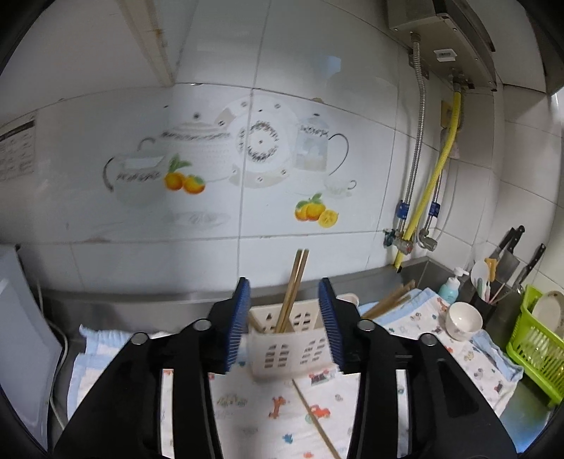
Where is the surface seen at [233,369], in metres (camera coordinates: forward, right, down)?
(0.335, -0.094, 0.261)

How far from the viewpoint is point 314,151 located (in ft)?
1.20

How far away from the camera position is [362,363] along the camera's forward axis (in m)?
0.06

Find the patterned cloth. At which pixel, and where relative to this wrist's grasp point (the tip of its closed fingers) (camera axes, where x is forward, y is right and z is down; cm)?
(268, 410), offset (13.4, -2.5, 26.3)

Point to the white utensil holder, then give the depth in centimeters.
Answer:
[289,348], 29.7 centimeters

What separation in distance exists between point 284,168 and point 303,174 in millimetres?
38

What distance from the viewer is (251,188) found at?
0.35 m

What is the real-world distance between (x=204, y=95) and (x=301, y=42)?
0.641 feet

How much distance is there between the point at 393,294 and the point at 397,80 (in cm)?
46.6

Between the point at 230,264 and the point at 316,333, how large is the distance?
193 mm

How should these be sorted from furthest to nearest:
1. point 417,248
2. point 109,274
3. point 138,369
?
point 417,248 → point 109,274 → point 138,369

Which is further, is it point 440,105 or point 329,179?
point 440,105

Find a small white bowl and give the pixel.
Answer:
[463,320]

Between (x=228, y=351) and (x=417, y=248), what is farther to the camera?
(x=417, y=248)

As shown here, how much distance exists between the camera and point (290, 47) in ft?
0.90

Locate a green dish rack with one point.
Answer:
[538,344]

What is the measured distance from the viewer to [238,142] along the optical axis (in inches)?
12.29

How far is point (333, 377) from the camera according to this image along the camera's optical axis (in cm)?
33.8

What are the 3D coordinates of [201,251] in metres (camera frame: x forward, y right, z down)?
(0.353, -0.140, 0.039)

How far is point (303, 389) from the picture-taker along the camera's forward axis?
0.31 metres

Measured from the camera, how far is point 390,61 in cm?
34.7
